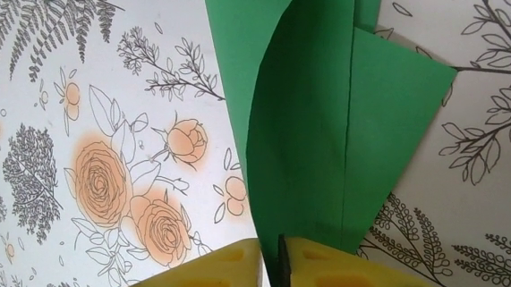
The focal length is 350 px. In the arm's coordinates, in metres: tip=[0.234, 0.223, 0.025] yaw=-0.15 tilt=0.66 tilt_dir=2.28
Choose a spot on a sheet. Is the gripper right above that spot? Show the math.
Sheet: pixel (310, 111)
Spot straight below the gripper: (298, 234)
Error right in the picture: about 0.006 m
Error up in the picture: about 0.037 m
Picture right, in the arm's axes = (cos(yaw), sin(yaw)) = (cos(-0.15), sin(-0.15)) = (0.989, -0.149)
Picture up, in the arm's axes = (-sin(yaw), cos(yaw)) = (0.149, 0.989)
Move = error right * picture right + error up * picture up = 0.006 * (0.989, -0.149) + 0.037 * (0.149, 0.989) = (0.011, 0.036) m
Target = tip + move = (0.234, 0.223) + (0.011, 0.036) = (0.245, 0.259) m
Length of the move = sqrt(0.011^2 + 0.036^2) = 0.038 m
Lined up (within 0.02 m)? 0.038 >= 0.02, so no
